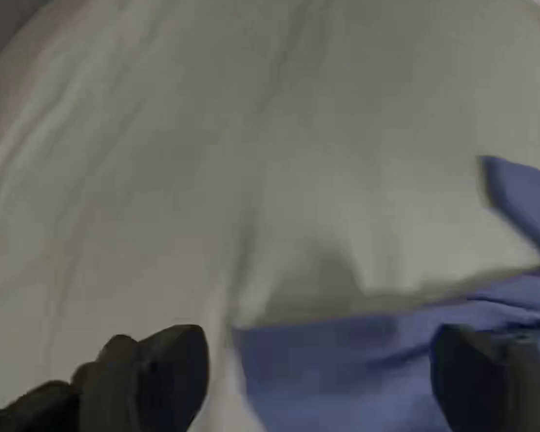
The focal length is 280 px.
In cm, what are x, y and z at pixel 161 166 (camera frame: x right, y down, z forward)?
(-7.1, -3.1, 17.1)

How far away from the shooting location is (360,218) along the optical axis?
6.10 inches

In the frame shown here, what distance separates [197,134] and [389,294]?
0.156m

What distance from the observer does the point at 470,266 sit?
0.141 metres

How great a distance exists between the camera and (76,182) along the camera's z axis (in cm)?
17.0

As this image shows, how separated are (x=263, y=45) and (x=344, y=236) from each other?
7.07 inches

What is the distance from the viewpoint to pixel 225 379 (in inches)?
5.03

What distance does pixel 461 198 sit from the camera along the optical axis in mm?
158

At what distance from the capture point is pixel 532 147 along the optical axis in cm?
17.4

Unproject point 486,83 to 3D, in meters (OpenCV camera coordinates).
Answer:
(0.218, -0.140, 0.203)

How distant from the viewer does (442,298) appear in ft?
0.444

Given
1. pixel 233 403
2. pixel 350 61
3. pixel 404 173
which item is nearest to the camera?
pixel 233 403

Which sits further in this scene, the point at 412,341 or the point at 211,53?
the point at 211,53

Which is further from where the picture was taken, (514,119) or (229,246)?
(514,119)

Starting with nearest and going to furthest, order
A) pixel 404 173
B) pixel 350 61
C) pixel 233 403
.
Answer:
1. pixel 233 403
2. pixel 404 173
3. pixel 350 61

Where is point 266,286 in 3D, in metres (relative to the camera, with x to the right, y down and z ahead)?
(-0.002, 0.037, 0.143)

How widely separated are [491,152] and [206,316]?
0.781ft

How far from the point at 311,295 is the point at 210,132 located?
12.1 centimetres

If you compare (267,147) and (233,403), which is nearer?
(233,403)

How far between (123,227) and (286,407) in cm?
13.7

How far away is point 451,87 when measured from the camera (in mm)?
197

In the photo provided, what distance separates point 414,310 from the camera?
0.436ft

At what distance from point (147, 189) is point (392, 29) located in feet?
0.911
